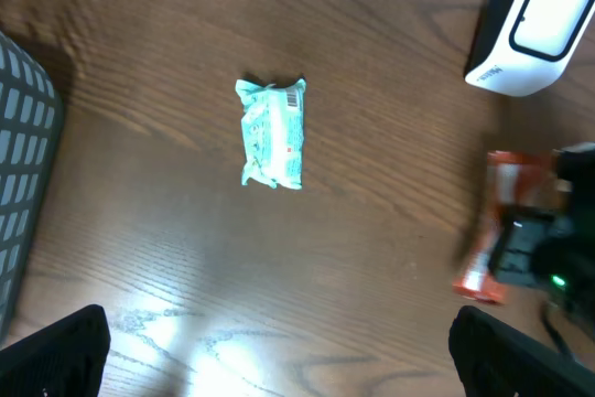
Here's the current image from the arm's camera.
Taking x as the pixel column, increasing rightward, which object would argmin over x return: the teal snack packet located at (273, 106) or the white barcode scanner?
=> the teal snack packet
If the arms must not cross, with one working from the image's left and the other from its right, which object goes to the left arm, the white barcode scanner or the teal snack packet located at (273, 106)?
=> the teal snack packet
